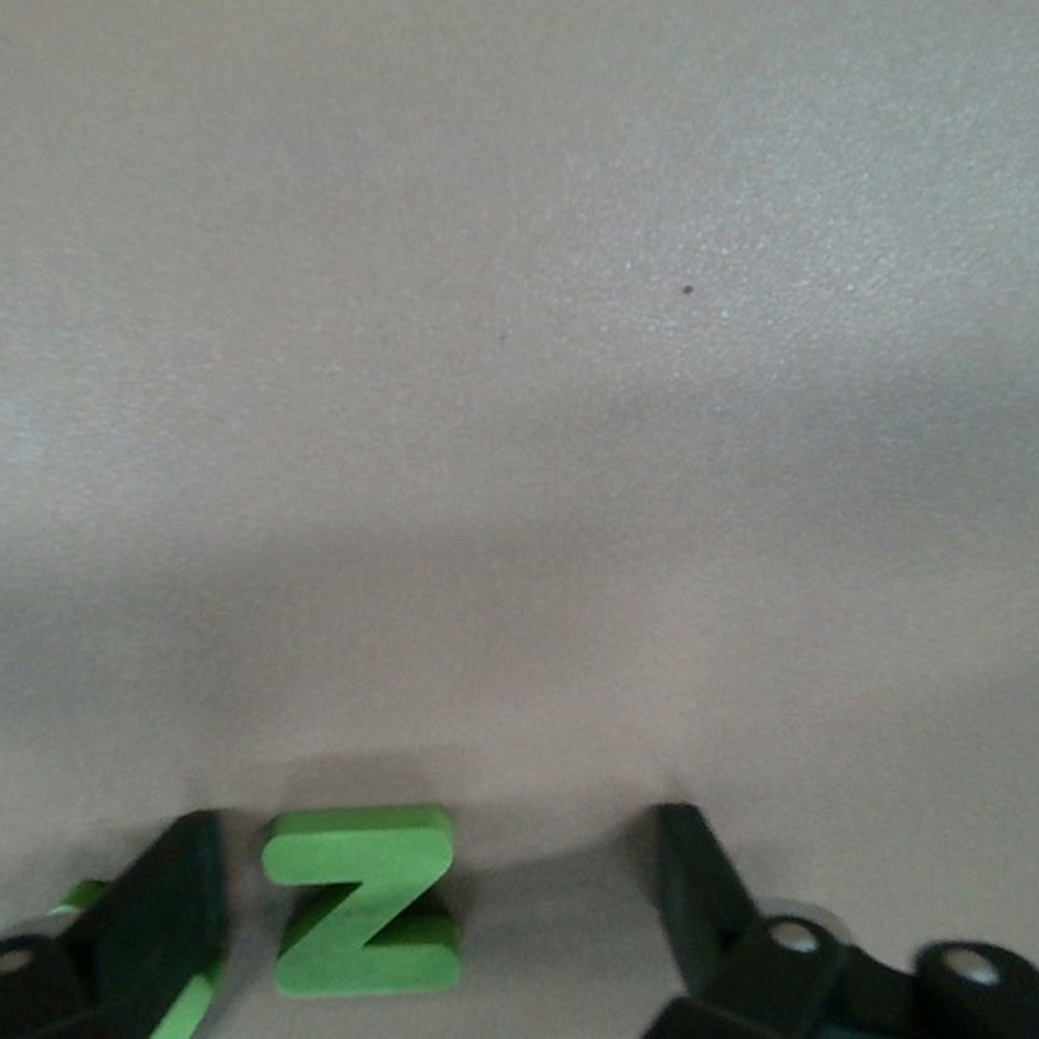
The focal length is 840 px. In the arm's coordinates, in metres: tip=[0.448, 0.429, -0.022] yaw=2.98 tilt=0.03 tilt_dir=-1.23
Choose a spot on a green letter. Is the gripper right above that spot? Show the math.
Green letter: at (356, 942)
Spot straight below the gripper: (439, 827)
Error right in the picture ~ -0.013 m
Error up in the picture ~ -0.008 m
Picture right, in the arm's axes = (cos(yaw), sin(yaw)) = (cos(2.98), sin(2.98)) = (-0.987, 0.161)
Picture up, in the arm's axes = (-sin(yaw), cos(yaw)) = (-0.161, -0.987)
Move = error right * picture right + error up * picture up = -0.013 * (-0.987, 0.161) + (-0.008) * (-0.161, -0.987) = (0.014, 0.006) m
New position = tip + move = (0.448, 0.429) + (0.014, 0.006) = (0.462, 0.435) m
Length of the move = sqrt(0.014**2 + 0.006**2) = 0.015 m
Lined up (within 0.02 m)? 0.015 < 0.02, so yes
